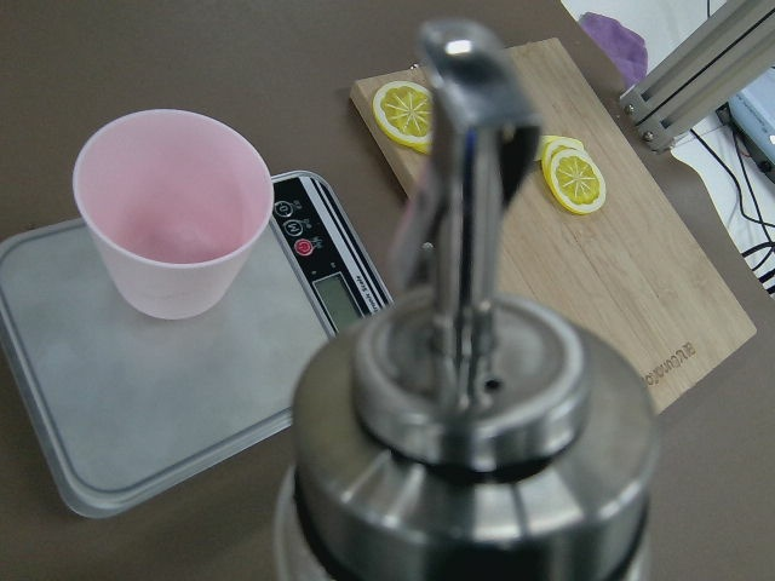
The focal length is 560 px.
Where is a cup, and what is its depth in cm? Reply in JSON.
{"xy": [173, 190], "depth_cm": 27.6}
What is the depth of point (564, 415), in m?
0.119
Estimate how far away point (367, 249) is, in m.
0.393
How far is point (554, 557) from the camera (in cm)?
11.4
